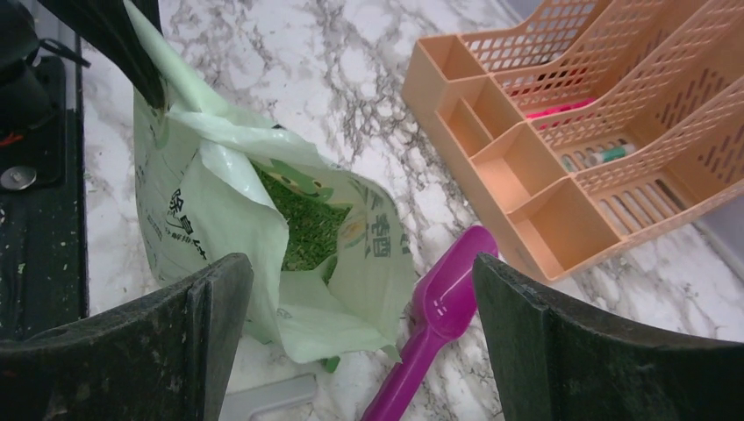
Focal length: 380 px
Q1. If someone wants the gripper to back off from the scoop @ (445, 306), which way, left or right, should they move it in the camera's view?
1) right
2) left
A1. 2

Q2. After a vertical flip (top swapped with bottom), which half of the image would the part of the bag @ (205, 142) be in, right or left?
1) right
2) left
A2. 2

